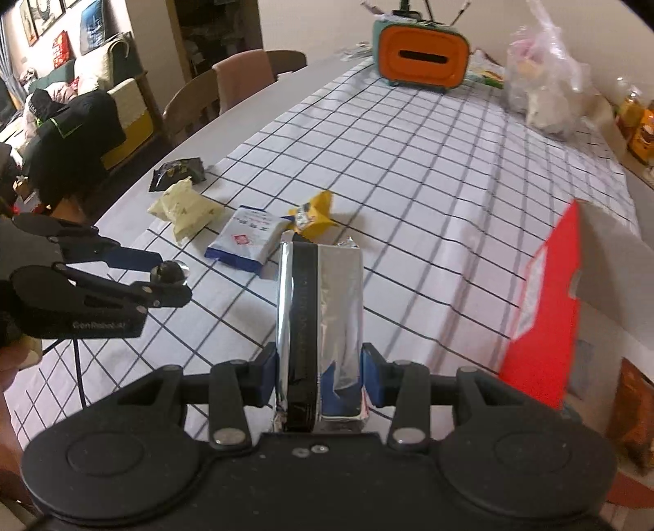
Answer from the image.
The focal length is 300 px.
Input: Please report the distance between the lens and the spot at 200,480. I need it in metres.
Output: 0.043 m
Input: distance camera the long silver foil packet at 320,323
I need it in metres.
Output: 0.134 m
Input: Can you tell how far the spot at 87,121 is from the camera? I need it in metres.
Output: 1.073 m
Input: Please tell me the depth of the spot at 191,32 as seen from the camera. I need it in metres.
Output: 2.279 m
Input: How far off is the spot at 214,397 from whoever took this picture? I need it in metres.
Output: 0.071 m
